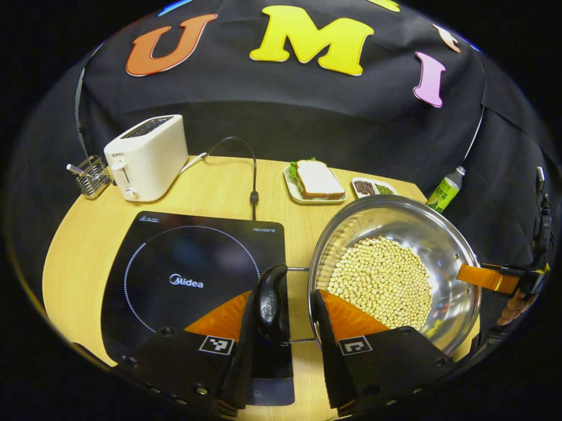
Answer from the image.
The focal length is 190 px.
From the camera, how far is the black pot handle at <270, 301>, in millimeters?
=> Its depth is about 117 mm.
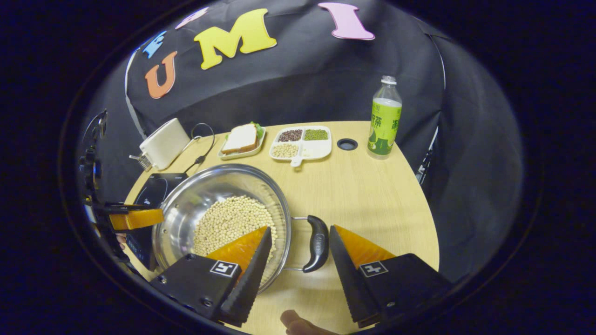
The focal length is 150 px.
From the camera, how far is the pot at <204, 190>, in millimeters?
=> Its depth is about 261 mm.
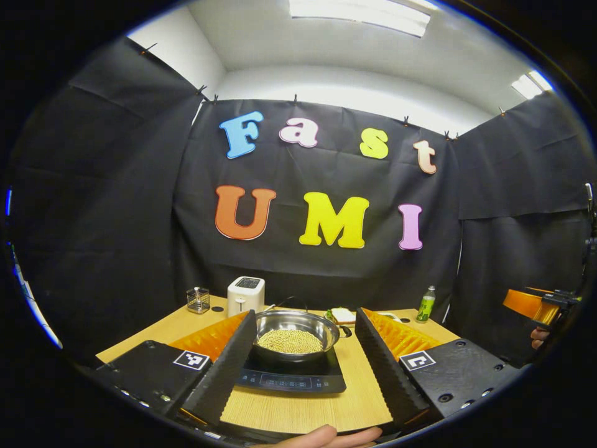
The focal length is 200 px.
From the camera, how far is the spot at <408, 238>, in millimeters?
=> Its depth is about 936 mm.
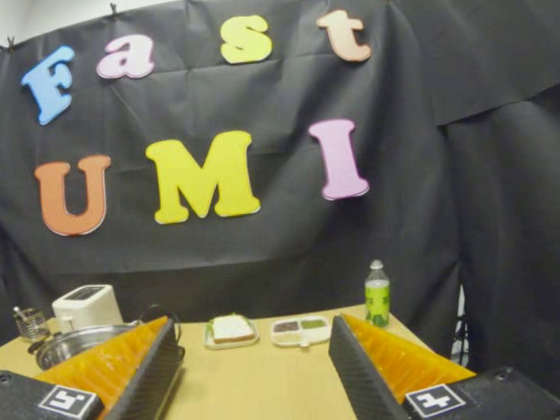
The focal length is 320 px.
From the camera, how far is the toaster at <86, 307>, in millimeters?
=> Its depth is about 695 mm.
